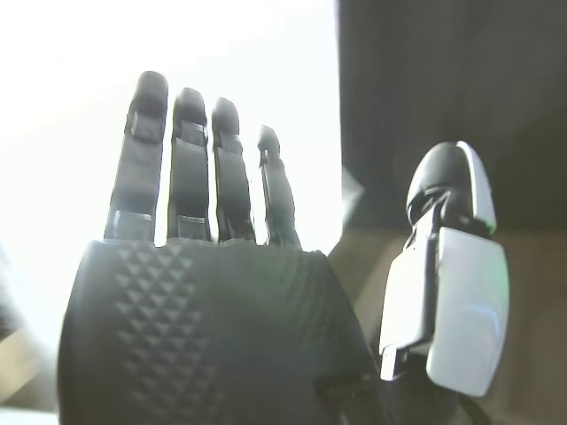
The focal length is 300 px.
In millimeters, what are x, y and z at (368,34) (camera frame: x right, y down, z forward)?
(193, -512, 751)

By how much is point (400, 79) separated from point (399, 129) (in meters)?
0.144

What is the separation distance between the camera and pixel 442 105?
2.666 ft

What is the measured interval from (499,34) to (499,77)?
102 millimetres

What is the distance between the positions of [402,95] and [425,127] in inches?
4.69

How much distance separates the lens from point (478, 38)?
27.13 inches

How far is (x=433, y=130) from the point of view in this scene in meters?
0.863

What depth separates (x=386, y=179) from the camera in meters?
1.007

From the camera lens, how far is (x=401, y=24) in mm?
718

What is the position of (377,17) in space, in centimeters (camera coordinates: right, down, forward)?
(21.1, -53.9, 72.1)

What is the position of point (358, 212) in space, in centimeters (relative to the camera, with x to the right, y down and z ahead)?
(24.8, -7.8, 112.8)

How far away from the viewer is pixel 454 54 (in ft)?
2.382

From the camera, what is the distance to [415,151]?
0.919 meters

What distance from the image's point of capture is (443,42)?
2.354 ft

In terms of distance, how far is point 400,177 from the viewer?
3.245 feet
